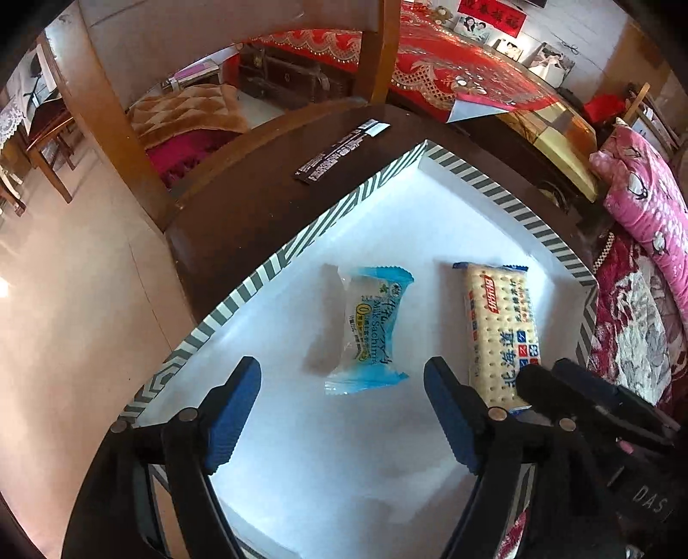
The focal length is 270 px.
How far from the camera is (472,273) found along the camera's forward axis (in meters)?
0.174

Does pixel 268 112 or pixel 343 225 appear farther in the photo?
pixel 268 112

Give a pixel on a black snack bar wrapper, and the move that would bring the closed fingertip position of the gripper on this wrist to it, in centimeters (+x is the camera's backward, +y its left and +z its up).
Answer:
(339,150), offset (-10.6, 0.3, 17.2)

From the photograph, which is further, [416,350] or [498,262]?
[498,262]

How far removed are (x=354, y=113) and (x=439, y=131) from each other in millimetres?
113

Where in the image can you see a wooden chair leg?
(103,129)

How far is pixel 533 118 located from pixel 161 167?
0.793 m

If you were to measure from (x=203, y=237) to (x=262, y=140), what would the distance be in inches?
5.30

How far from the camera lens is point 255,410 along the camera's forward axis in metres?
0.140

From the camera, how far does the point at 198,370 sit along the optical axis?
0.135 metres

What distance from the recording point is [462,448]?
0.214ft

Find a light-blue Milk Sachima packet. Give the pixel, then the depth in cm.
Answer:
(370, 327), 14.3 cm

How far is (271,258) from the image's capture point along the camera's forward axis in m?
0.143

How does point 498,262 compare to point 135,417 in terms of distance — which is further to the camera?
point 498,262

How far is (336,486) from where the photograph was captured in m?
0.126

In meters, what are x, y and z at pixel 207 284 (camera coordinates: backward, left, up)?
(-0.177, 0.100, 0.004)

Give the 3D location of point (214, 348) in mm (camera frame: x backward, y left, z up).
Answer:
(-143, 77, -35)

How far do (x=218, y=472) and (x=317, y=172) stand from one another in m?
0.249

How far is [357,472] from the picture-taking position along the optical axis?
0.131 metres

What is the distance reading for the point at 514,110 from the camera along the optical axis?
340 mm
